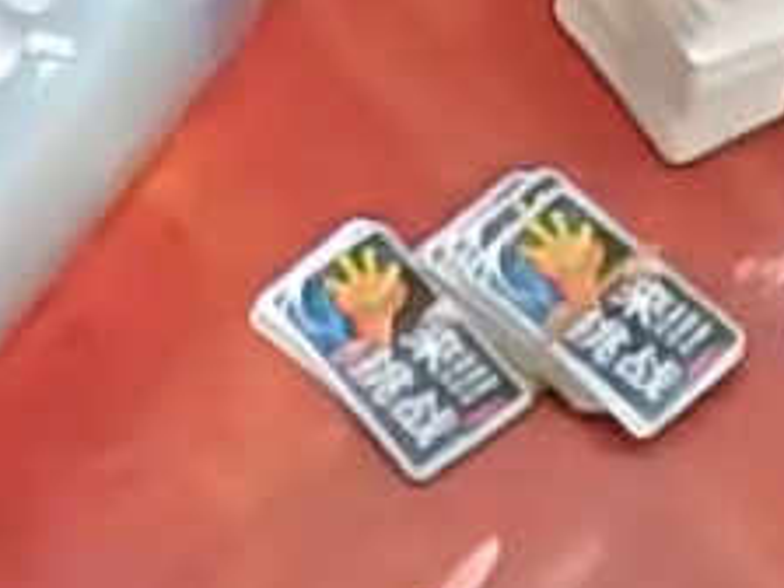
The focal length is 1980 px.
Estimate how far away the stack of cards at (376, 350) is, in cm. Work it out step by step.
Opposite edges: (303, 255), (481, 446)
Real span ≈ 5.3 cm
Span in pixels = √((481 - 303)² + (446 - 255)²) = 261 px
Distance from the camera = focal length · real span / span in pixels = 1980 · 5.3 / 261 = 40.2 cm
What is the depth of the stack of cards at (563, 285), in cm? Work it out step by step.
Opposite edges: (467, 204), (700, 401)
Real span ≈ 6.2 cm
Span in pixels = √((700 - 467)² + (401 - 204)²) = 305 px
Distance from the camera = focal length · real span / span in pixels = 1980 · 6.2 / 305 = 40.2 cm
